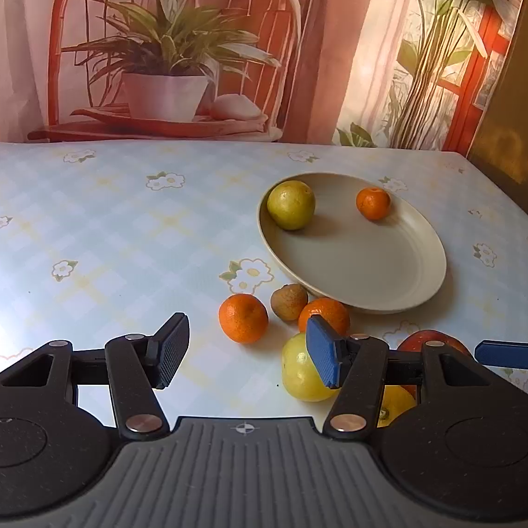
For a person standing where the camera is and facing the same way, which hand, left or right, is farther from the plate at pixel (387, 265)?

left

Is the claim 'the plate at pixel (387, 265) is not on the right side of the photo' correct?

no

